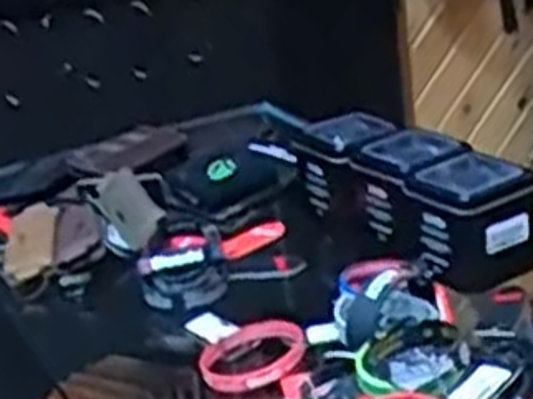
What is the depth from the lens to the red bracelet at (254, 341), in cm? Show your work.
Edge pixels: (200, 376), (304, 332)
Actual size across the line of sight ≈ 7.6 cm
Size in pixels = √((304 − 200)² + (376 − 332)²) = 113 px
Focal length ≈ 1170 px
Distance = focal length × actual size / size in pixels = 1170 × 7.6 / 113 = 78.7 cm
